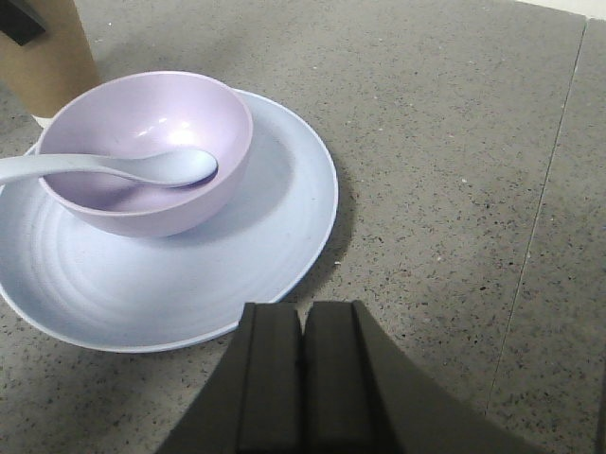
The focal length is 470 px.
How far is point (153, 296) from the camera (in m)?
0.284
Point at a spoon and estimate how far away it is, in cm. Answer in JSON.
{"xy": [186, 165], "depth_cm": 34.0}
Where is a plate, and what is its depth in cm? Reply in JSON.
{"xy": [99, 290], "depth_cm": 28.7}
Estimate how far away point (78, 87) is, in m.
0.360
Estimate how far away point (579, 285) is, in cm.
30.0
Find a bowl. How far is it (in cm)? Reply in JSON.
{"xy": [146, 113], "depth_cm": 34.6}
